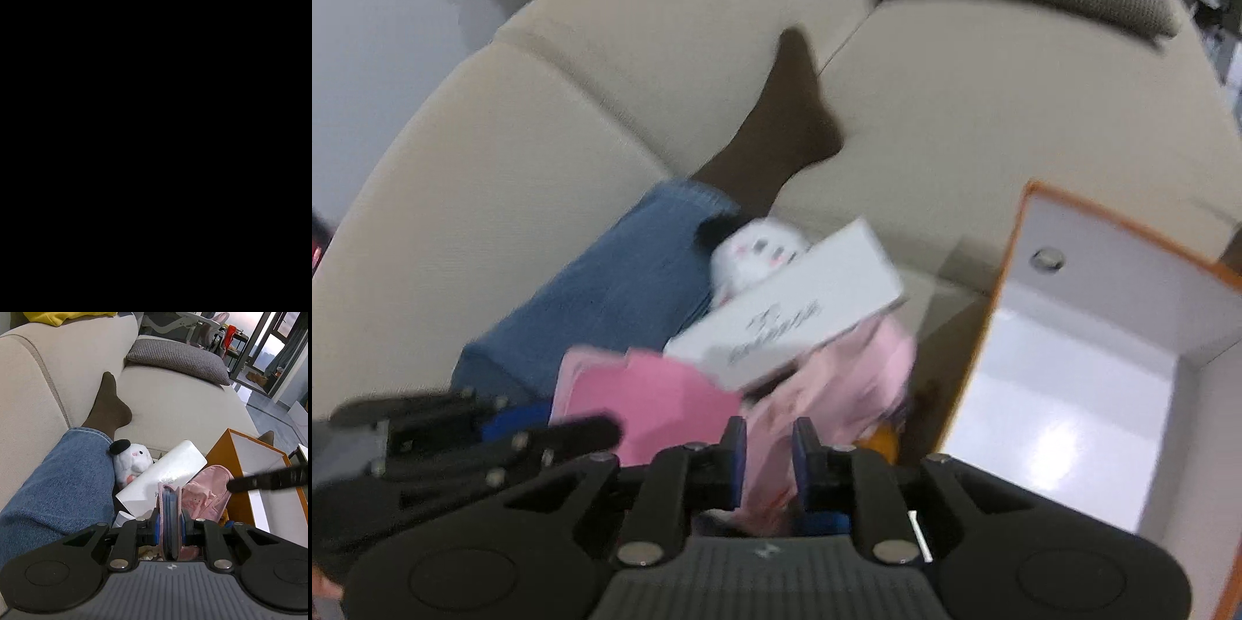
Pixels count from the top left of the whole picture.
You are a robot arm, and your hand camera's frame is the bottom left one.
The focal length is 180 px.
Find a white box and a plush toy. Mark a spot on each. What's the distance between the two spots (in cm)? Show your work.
White box: at (163, 475), depth ≈ 27.2 cm
Plush toy: at (133, 461), depth ≈ 29.1 cm
Offset across the image ≈ 5.7 cm
Depth offset = 29.1 − 27.2 = 1.9 cm
Straight-line distance = √(offset across the image² + depth offset²) = √(5.7² + 1.9²) = 6.0 cm
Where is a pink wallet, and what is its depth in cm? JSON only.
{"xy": [170, 523], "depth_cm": 13.3}
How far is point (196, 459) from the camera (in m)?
0.29
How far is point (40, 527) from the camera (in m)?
0.14
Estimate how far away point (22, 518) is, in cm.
12.9
